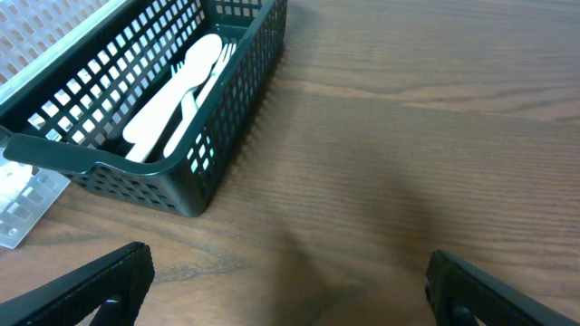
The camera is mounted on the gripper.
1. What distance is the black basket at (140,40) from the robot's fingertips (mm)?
273 mm.
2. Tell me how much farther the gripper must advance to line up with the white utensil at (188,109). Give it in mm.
201 mm.
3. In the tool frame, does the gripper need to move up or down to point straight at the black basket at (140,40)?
Up.
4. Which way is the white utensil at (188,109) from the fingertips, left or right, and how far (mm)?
Left 95 mm.
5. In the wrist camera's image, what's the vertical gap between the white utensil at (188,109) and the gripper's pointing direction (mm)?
Up 1 mm.
